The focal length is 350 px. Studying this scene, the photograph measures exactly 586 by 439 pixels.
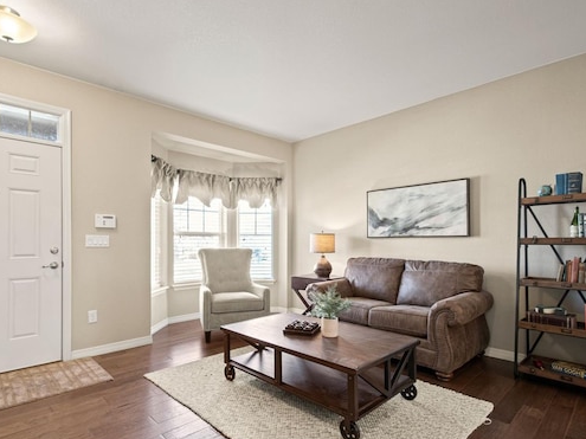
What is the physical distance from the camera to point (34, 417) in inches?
86.1

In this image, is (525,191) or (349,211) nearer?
(525,191)

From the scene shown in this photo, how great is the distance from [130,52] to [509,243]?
12.6 ft

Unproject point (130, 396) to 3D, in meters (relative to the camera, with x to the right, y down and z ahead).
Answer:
(-1.21, 1.33, 2.49)

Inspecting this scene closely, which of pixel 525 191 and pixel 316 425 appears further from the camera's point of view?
pixel 525 191

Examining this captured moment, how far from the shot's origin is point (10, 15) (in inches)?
86.9

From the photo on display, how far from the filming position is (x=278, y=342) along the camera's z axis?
2.39 metres

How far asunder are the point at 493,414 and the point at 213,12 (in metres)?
3.31

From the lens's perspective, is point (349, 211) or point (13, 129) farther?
point (349, 211)

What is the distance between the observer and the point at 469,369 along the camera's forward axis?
3.14 metres

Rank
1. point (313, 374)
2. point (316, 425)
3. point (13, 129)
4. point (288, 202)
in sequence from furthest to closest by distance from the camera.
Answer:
point (288, 202), point (13, 129), point (313, 374), point (316, 425)

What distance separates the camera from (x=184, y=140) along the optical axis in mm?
4303

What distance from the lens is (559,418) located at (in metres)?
2.30

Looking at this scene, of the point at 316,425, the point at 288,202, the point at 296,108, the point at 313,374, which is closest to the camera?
the point at 316,425

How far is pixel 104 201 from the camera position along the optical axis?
11.5 feet

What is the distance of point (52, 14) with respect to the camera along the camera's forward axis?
93.9 inches

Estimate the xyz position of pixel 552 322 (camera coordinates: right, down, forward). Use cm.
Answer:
(203, 81, 280)

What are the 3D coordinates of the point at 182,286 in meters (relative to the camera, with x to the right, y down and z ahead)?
(-1.60, 0.98, 4.92)

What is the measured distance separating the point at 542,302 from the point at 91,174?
14.5ft

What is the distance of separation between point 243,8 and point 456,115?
2.55 meters

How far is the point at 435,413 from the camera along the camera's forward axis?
7.53ft

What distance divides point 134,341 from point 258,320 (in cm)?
159

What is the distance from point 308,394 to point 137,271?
2.44m
